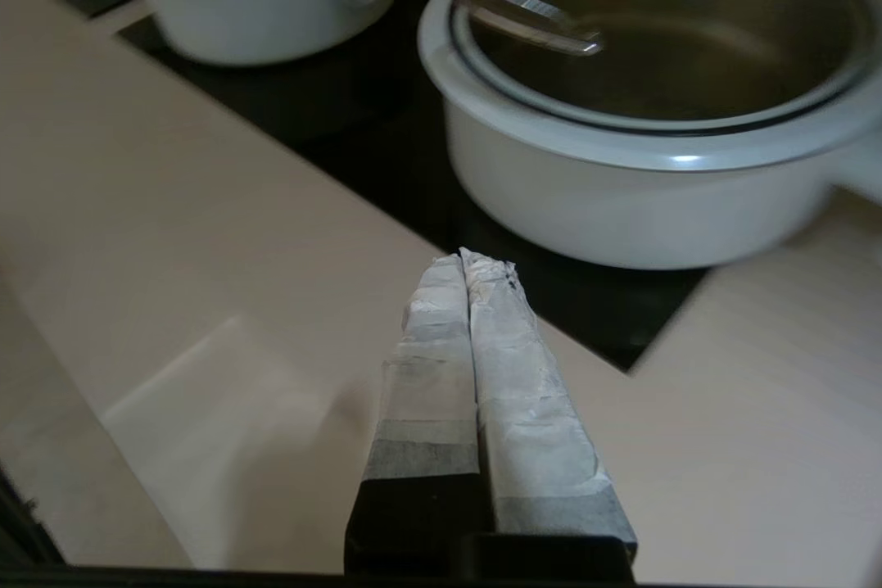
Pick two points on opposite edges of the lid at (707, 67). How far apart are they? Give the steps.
True span ≈ 24.7 cm
Opposite edges: (469, 67), (866, 67)
Span in the image = 866 - 469 = 397 px
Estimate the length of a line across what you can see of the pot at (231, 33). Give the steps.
True span ≈ 23.2 cm
Opposite edges: (163, 33), (358, 33)
Span in the image = 358 - 163 = 195 px
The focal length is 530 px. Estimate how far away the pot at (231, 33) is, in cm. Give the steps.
Distance from the camera = focal length * true span / span in the image = 530 * 23.2 / 195 = 63.1 cm
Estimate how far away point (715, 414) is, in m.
0.325
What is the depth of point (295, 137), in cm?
53.7
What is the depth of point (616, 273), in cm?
39.4
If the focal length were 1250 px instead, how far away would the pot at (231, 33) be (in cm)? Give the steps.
Distance from the camera = focal length * true span / span in the image = 1250 * 23.2 / 195 = 148.7 cm
